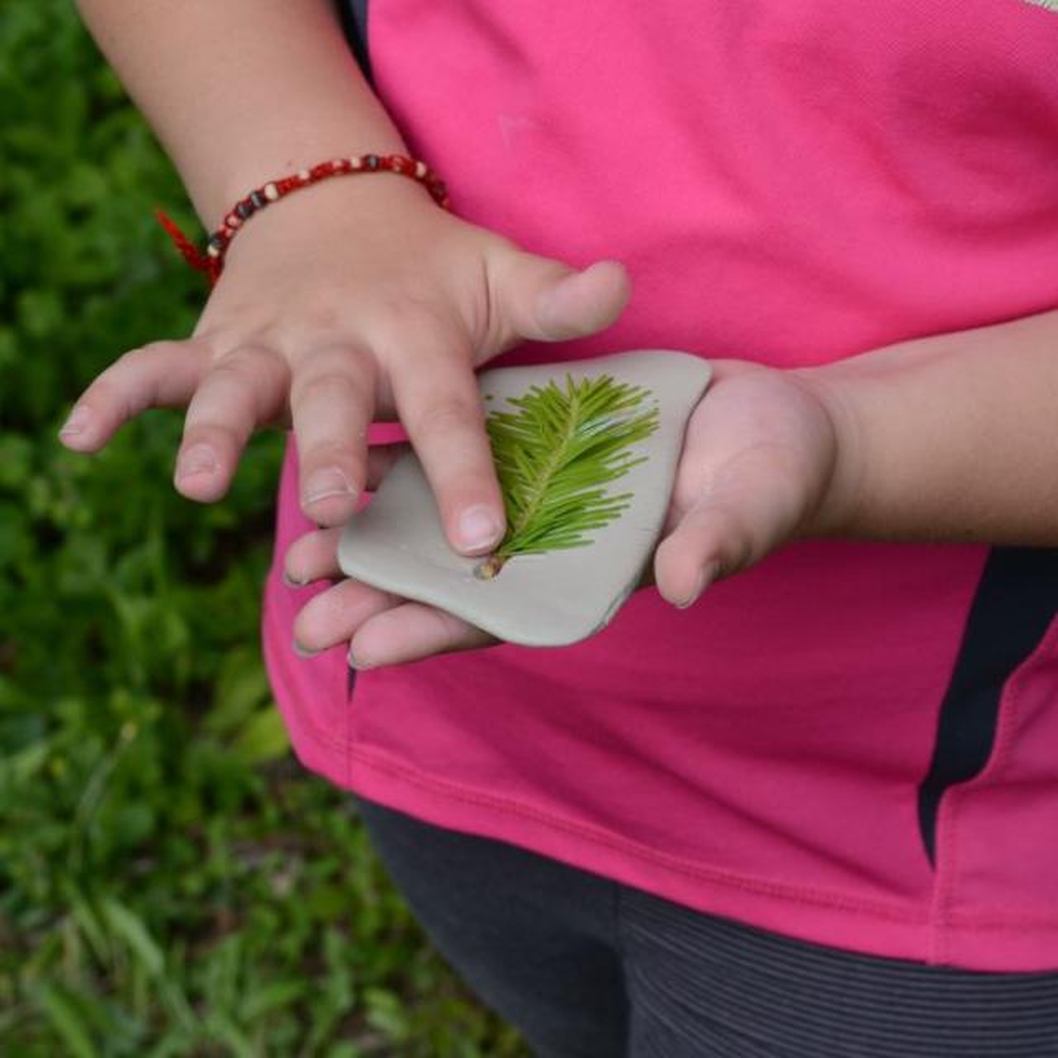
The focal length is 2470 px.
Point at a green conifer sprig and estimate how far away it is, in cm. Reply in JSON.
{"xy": [564, 462], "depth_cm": 54.8}
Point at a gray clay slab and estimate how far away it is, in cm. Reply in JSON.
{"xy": [551, 576], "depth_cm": 51.9}
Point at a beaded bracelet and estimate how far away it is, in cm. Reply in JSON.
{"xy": [288, 187], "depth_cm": 60.9}
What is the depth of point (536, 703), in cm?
64.6
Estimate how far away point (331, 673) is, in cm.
68.6
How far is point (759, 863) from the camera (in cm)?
63.3
